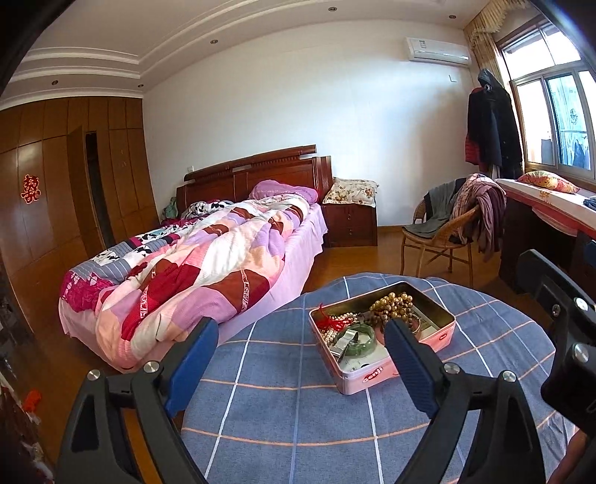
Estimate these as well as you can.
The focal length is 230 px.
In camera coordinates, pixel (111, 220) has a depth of 2.25 metres.
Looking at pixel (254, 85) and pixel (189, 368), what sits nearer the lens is pixel (189, 368).
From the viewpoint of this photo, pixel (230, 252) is 0.93 metres away.
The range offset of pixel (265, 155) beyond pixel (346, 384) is 2.14 metres.
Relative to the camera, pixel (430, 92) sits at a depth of 1.76 metres.
